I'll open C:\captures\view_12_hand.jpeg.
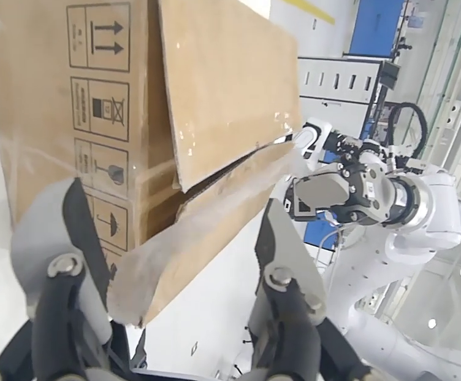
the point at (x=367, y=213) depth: 366 millimeters
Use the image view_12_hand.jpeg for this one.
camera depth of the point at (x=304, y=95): 3039 millimeters
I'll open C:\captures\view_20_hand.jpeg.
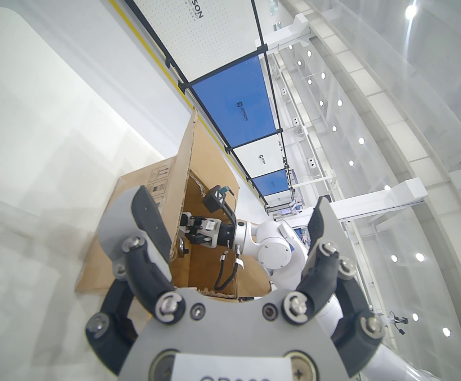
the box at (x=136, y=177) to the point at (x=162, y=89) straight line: 1866 millimeters
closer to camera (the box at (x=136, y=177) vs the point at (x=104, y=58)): The box at (x=136, y=177)
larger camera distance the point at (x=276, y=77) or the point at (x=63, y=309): The point at (x=276, y=77)
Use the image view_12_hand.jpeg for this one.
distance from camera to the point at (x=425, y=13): 5998 millimeters
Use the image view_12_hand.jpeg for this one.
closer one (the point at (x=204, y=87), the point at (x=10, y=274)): The point at (x=204, y=87)
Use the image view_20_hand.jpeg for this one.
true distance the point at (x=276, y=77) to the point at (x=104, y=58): 7160 millimeters
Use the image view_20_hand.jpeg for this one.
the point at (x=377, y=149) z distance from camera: 4997 millimeters
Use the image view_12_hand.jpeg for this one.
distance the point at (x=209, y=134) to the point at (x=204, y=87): 30 millimeters
